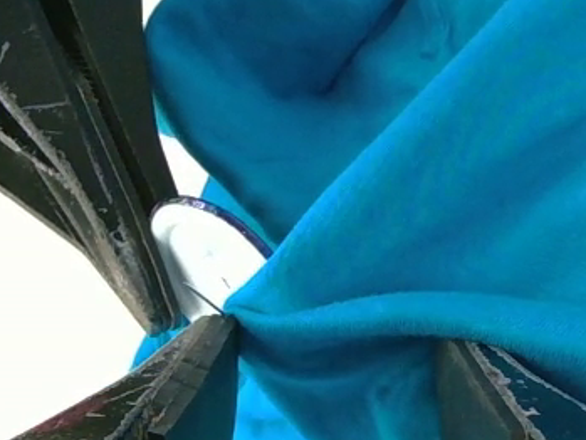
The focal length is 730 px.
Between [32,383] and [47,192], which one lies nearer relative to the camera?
[47,192]

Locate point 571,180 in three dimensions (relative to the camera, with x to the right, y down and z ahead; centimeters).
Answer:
(5.3, -0.7, 13.4)

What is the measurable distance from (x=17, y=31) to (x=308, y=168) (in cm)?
7.2

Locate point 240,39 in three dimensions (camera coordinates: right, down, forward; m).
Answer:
(-0.013, -0.048, 0.194)

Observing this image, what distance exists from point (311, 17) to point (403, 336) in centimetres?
11.0

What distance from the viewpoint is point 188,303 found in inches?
6.48

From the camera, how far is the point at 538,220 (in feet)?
0.436

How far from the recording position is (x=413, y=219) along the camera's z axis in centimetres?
13.2

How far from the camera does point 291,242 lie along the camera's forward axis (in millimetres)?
133

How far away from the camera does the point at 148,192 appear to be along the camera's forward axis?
16.0cm

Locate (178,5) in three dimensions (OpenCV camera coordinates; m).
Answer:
(-0.028, -0.053, 0.184)

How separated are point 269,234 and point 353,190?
0.038 meters

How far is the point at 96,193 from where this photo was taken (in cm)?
15.3

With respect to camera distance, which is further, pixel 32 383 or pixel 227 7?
pixel 32 383

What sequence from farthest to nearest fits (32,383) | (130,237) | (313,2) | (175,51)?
(32,383), (313,2), (175,51), (130,237)

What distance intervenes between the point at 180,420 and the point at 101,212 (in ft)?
0.225

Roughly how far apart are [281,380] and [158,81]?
7.8 centimetres

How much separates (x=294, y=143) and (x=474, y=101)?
64 mm

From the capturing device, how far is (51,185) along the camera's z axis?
0.175 metres

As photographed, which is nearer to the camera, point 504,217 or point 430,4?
point 504,217

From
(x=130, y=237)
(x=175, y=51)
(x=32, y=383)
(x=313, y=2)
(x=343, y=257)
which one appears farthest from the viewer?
(x=32, y=383)

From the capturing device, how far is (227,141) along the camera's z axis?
0.177m

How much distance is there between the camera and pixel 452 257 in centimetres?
13.4
